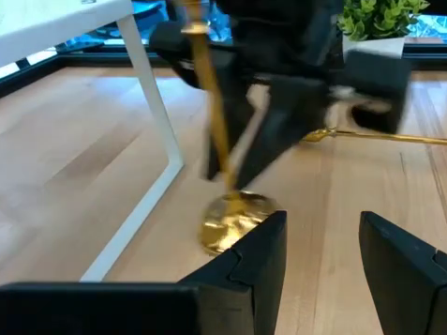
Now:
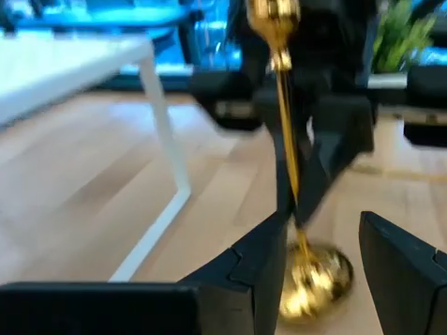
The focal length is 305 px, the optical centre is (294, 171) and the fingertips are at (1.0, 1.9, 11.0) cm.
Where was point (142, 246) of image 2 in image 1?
[134, 218]
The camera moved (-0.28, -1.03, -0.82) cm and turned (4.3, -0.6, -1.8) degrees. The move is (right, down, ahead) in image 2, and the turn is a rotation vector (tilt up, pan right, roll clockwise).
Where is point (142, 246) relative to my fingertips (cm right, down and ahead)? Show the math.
Same point in image 1: (134, 218)
Lens distortion: small
Without the rotation = (134, 218) rotated by (-4.3, 0.6, 1.8) degrees = (134, 236)
Shift in y = 236 - 246 = -10 px
Pixels from centre = 236 - 171 = 65 px
Depth = (focal length * move down - pixels from centre * move ahead) / shift = (305 * (-1.03) - 65 * (-0.82)) / (-10) = (-314.15 - (-53.3)) / (-10) = -260.85 / (-10) = 26.1 cm
Right of the camera = (x - centre x) * depth / focal length = (142 - 294) * 26.1 / 305 = -13.0 cm
Down from the camera = (y - centre y) * depth / focal length = (246 - 171) * 26.1 / 305 = 6.4 cm
From the fingertips = (right, down, depth) - fingertips = (-13.0, 6.4, 26.1) - (1.0, 1.9, 11.0) = (-14.0, 4.5, 15.1) cm
Would the fingertips close on that exact spot? no
